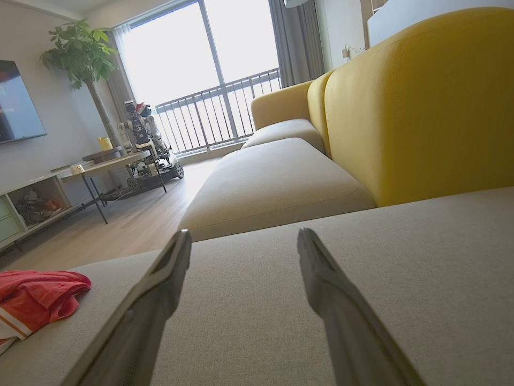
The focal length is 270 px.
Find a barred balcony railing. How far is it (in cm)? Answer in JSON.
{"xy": [204, 121], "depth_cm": 357.3}
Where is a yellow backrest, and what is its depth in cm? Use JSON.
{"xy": [435, 98], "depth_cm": 50.7}
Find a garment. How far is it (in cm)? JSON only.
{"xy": [0, 306], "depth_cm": 36.7}
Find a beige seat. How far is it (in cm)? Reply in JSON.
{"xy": [276, 185], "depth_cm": 81.1}
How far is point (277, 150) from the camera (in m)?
1.308
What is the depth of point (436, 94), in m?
0.504
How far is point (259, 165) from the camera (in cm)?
109.6
